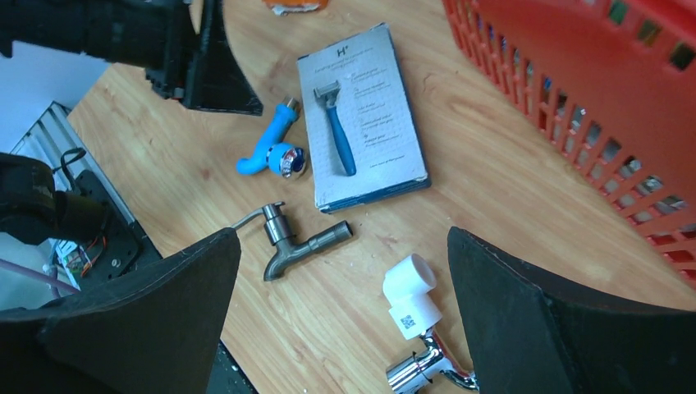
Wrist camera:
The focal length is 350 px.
### From the camera's view, does putting your hand on the left side of the white plastic elbow fitting at (409, 278) and pushing move the white plastic elbow fitting at (409, 278) toward the dark grey metal tap at (293, 252)?
1) yes 2) no
2

### Would 'it's to the left of the white plastic elbow fitting at (409, 278)' be a correct hint for locating the dark grey metal tap at (293, 252) in this photo?
1) no 2) yes
2

